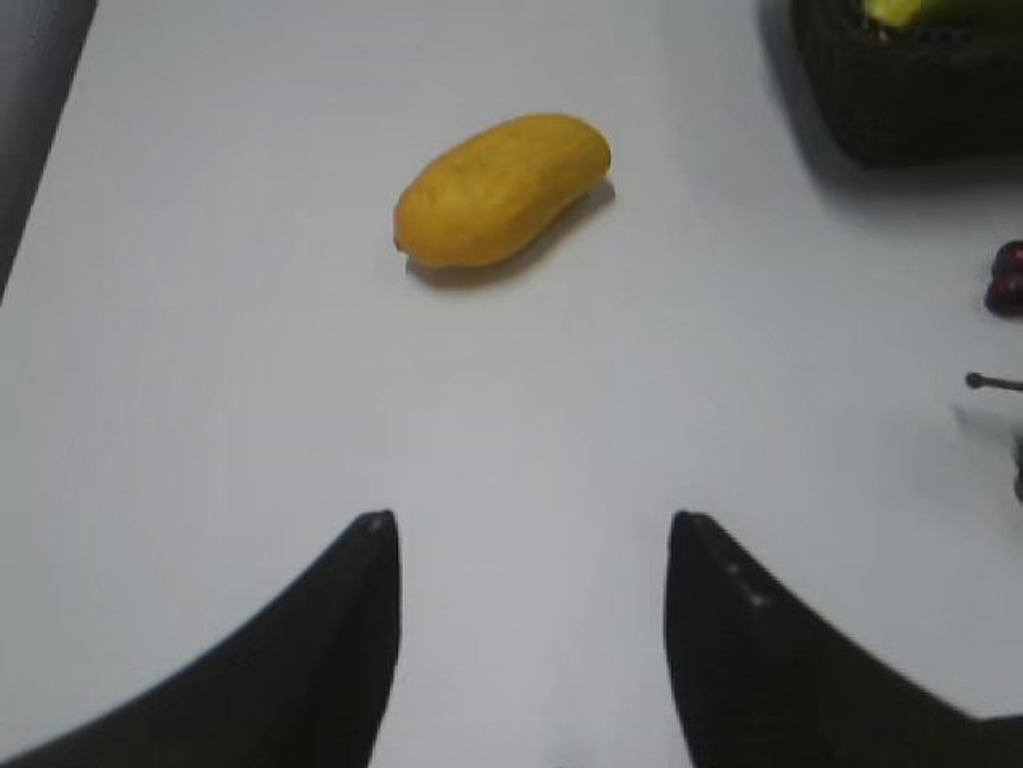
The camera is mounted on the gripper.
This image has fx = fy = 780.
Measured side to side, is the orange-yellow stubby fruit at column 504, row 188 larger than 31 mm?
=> Yes
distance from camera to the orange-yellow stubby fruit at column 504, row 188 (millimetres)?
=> The depth is 357 mm.
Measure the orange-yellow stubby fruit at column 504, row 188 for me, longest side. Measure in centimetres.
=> About 10.8 cm.
